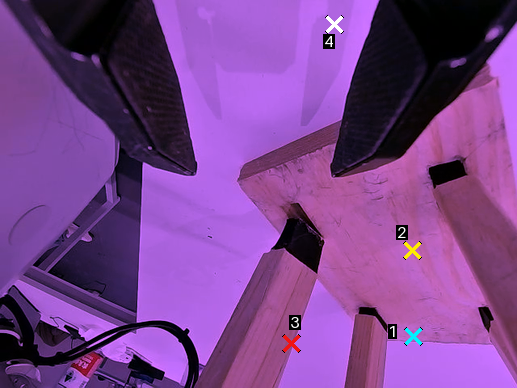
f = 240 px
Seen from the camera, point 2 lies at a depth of 16 centimeters.
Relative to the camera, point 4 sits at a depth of 12 centimeters.
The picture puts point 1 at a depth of 23 centimeters.
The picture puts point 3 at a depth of 14 centimeters.
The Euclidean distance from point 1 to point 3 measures 17 centimeters.
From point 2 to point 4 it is 14 centimeters.
